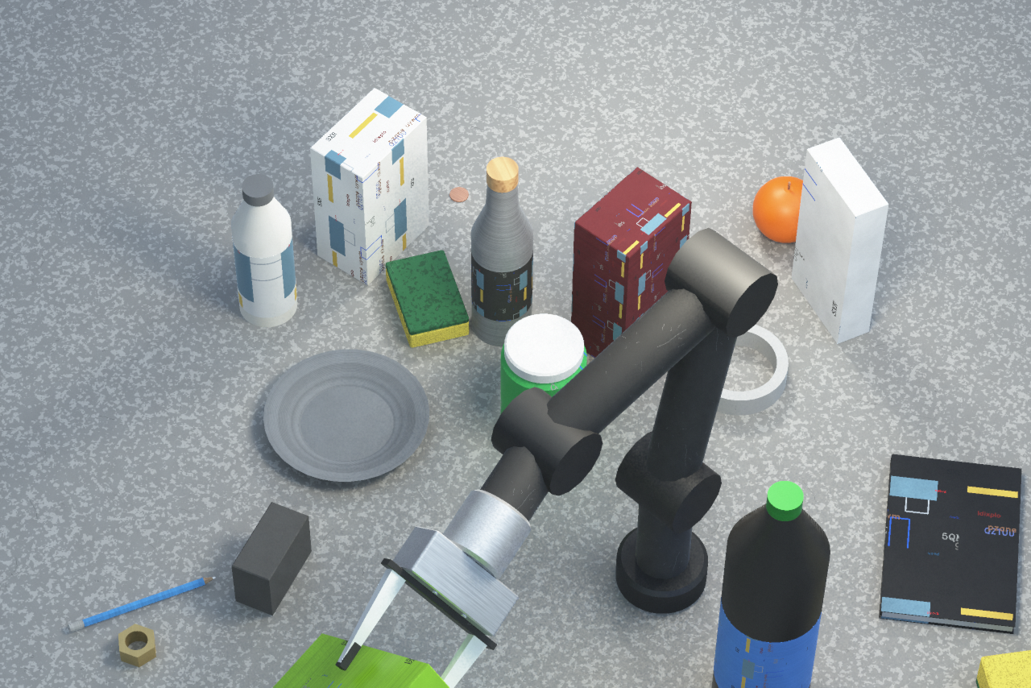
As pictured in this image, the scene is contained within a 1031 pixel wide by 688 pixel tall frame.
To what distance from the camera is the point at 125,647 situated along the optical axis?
109.04 inches

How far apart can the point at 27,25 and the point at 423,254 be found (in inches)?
21.79

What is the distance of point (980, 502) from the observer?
9.452 ft

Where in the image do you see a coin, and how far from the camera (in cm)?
(459, 194), 313.1 cm

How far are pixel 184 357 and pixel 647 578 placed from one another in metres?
0.53

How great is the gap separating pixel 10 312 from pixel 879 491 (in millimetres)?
878

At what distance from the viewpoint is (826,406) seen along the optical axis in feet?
9.73

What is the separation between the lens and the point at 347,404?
2959 mm

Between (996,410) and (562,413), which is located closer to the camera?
(562,413)

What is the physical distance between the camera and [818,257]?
298.0 cm

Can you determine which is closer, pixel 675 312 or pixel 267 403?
pixel 675 312

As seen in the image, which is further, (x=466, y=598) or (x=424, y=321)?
(x=424, y=321)

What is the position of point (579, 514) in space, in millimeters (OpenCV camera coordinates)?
(61, 162, 2885)

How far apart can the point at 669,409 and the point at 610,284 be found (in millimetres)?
286

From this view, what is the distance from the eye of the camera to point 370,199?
2966 mm

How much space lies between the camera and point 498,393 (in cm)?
297.4

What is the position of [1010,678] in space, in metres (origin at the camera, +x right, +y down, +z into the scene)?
(0.444, 0.300, 2.727)

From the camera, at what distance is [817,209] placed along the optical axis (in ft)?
9.65

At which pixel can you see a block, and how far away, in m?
[271, 558], 2.780 m
